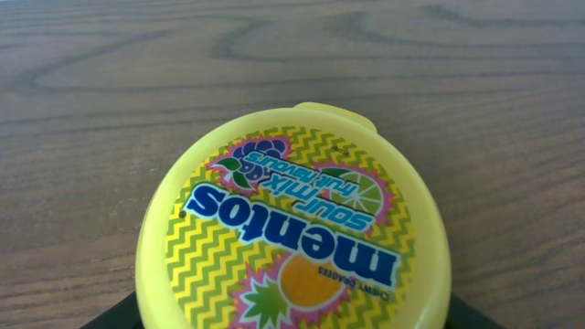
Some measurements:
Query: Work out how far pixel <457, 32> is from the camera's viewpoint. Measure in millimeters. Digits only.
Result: 222
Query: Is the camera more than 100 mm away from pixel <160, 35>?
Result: Yes
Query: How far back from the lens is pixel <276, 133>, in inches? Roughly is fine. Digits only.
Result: 3
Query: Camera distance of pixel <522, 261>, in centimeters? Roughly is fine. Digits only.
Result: 13
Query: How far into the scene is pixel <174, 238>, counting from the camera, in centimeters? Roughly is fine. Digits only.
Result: 6
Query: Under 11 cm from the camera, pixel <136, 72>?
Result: No
